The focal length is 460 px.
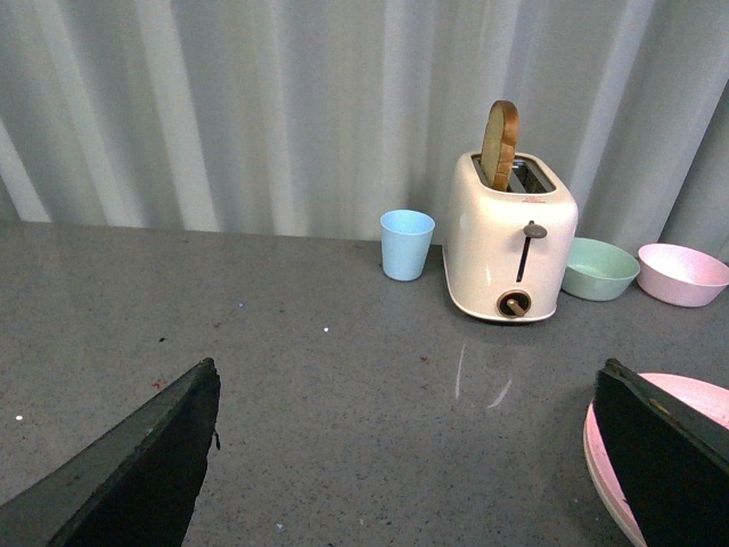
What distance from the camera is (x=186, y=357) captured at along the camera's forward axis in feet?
1.682

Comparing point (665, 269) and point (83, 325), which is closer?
point (83, 325)

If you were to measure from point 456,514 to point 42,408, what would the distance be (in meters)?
0.402

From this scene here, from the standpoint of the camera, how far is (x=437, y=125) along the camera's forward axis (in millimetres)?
704

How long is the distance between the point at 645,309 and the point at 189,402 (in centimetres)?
69.9

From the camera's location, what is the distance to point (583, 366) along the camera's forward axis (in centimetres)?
52.9

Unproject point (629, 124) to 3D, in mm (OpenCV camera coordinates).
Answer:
(405, -237, 688)

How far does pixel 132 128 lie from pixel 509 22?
0.578 m

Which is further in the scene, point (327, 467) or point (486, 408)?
point (486, 408)

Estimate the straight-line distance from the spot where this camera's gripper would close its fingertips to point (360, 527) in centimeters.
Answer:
30.3

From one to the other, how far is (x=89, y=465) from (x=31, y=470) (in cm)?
42.2

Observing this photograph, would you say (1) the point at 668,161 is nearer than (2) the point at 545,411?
No

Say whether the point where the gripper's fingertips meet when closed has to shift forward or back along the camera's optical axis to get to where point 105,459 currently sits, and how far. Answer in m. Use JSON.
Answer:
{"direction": "back", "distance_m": 0.035}

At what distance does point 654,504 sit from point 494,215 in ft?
1.494

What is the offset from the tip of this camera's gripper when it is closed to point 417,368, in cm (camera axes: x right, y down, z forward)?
(5.1, 7.8, 40.9)

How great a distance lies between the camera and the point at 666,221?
76.3 centimetres

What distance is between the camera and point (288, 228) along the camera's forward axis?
2.553 ft

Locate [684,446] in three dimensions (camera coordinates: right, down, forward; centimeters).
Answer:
(5.3, 2.8, 7.5)

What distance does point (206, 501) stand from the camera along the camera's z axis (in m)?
0.365

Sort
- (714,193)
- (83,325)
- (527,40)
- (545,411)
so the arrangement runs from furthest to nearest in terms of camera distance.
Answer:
(714,193) > (527,40) > (83,325) > (545,411)

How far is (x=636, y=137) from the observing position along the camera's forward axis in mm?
689

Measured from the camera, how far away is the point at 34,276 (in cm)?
64.6

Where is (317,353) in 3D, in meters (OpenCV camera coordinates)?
(-0.054, 0.085, 0.527)

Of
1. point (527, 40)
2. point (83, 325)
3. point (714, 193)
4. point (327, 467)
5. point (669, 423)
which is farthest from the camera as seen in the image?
point (714, 193)

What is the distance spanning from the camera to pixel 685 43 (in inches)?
23.75

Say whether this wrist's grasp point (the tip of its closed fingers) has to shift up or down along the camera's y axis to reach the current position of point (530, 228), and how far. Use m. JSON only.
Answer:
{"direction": "up", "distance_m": 0.078}

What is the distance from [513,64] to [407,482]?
0.562 metres
